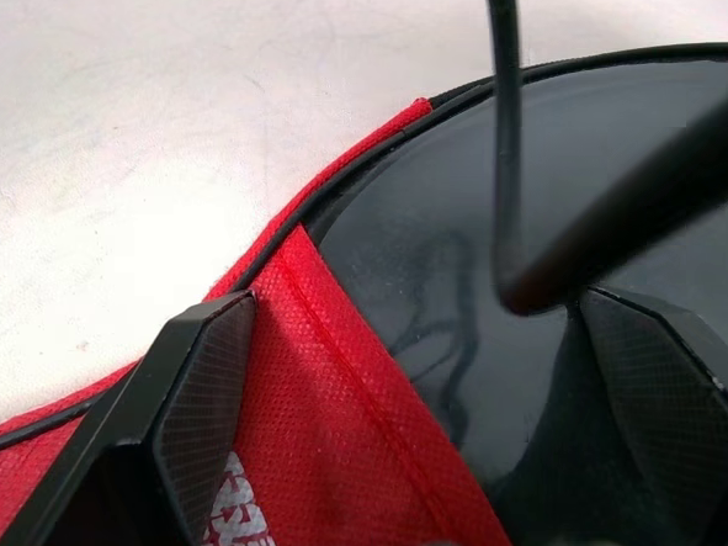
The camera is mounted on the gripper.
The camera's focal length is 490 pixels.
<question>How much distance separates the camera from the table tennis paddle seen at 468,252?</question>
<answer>10.7cm</answer>
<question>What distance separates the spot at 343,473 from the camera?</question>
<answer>8.5cm</answer>
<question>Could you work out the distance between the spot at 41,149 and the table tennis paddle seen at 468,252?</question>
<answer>12.2cm</answer>
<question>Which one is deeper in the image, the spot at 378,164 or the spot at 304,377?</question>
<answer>the spot at 378,164</answer>
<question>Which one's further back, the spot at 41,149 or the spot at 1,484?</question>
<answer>the spot at 41,149</answer>
